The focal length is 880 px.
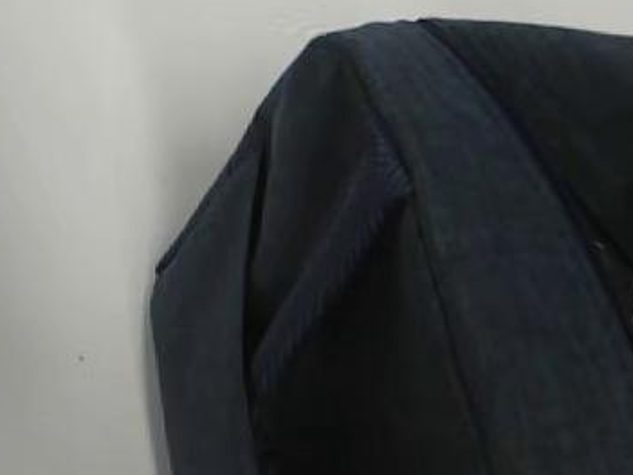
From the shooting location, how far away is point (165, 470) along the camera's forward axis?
345 millimetres

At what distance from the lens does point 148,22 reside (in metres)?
0.41

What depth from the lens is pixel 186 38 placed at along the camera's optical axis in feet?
1.33

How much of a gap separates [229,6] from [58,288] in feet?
0.51

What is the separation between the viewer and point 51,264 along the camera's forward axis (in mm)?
363

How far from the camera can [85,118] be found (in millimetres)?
387

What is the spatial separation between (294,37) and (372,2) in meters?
0.04

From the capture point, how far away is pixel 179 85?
39.8 cm

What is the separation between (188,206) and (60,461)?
11.3cm

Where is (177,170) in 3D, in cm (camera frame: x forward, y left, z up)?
(38.4, 6.0, 2.9)

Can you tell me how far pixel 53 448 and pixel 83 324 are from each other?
4.8cm

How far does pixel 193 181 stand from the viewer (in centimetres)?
38.3

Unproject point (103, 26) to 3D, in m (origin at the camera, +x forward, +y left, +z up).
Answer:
(0.403, 0.097, 0.096)

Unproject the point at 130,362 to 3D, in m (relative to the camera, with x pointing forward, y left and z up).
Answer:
(0.355, 0.074, -0.049)

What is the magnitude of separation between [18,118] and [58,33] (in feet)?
0.15

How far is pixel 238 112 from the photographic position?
398 mm

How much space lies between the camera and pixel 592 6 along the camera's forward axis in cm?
44.3
